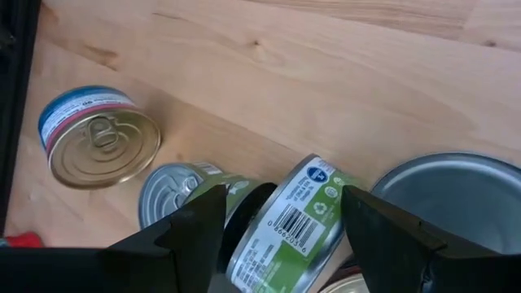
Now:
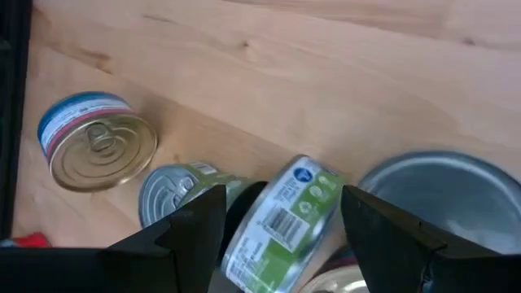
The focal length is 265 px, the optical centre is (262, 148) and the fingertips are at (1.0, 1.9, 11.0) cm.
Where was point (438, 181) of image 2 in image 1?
[456, 185]
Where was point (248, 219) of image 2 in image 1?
[259, 219]
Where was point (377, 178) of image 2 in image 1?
[392, 181]
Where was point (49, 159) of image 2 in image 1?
[48, 152]
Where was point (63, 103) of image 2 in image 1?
[67, 96]
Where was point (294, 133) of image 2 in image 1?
[303, 135]
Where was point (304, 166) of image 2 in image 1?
[318, 166]
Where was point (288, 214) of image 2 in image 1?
[301, 215]
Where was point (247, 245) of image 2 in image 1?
[257, 247]
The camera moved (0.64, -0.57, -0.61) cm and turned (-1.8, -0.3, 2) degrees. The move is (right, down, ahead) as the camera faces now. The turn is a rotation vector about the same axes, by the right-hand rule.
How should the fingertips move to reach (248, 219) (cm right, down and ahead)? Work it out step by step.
Same point in image 1: (259, 219)
Lens distortion: small
Corrected for the turn = (259, 219) rotated by (1.8, 0.3, -2) degrees = (263, 210)
Disparity in x = 263 − 248 = 15 px
Pixels from centre = 263 − 262 = 1 px
Depth = (focal length × move right − pixels from centre × move ahead) / disparity = (265 × 0.64 − 1 × (-0.61)) / 15 = (169.6 − (-0.61)) / 15 = 170.21 / 15 = 11.3 cm
Right of the camera = (x − centre x) × depth / focal length = (248 − 262) × 11.3 / 265 = -0.6 cm
Down from the camera = (y − centre y) × depth / focal length = (219 − 148) × 11.3 / 265 = 3.0 cm
From the fingertips = (right, down, depth) − fingertips = (-0.6, 3.0, 11.3) − (1.0, 1.9, 11.0) = (-1.6, 1.1, 0.3) cm
Would closing now pinch that exact spot? maybe
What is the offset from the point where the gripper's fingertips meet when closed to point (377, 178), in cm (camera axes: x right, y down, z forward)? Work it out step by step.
Same point in image 1: (392, 181)
Lens distortion: small
Corrected for the turn = (392, 181) rotated by (1.8, 0.3, -2) degrees = (394, 168)
Disparity in x = 394 − 377 = 17 px
Pixels from centre = 394 − 262 = 132 px
Depth = (focal length × move right − pixels from centre × move ahead) / disparity = (265 × 0.64 − 132 × (-0.61)) / 17 = (169.6 − (-80.52)) / 17 = 250.12 / 17 = 14.7 cm
Right of the camera = (x − centre x) × depth / focal length = (377 − 262) × 14.7 / 265 = 6.4 cm
Down from the camera = (y − centre y) × depth / focal length = (178 − 148) × 14.7 / 265 = 1.7 cm
From the fingertips = (right, down, depth) − fingertips = (6.4, 1.7, 14.7) − (1.0, 1.9, 11.0) = (5.4, -0.2, 3.7) cm
Would closing now pinch that exact spot? no
